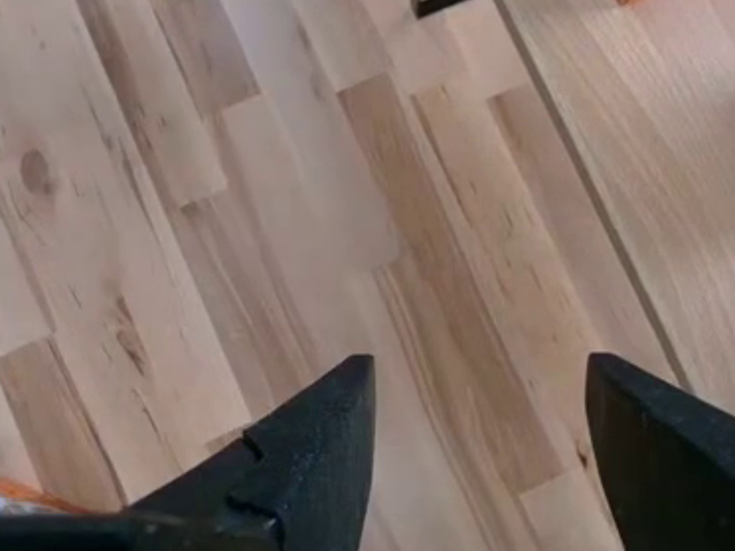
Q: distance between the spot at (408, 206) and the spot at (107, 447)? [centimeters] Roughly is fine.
Roughly 24 centimeters
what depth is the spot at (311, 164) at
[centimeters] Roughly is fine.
Roughly 43 centimeters
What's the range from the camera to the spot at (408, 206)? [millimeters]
Roughly 421 millimeters
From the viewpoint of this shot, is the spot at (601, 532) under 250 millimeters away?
No
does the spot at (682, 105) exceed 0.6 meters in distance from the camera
No
